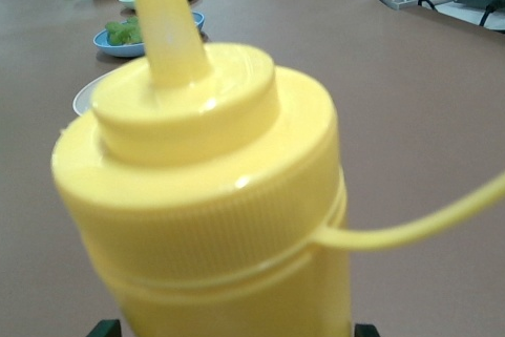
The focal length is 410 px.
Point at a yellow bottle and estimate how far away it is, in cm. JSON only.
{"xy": [198, 177], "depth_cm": 6.7}
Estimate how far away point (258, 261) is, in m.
0.073
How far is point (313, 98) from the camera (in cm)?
8.4
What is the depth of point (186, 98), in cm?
7.1
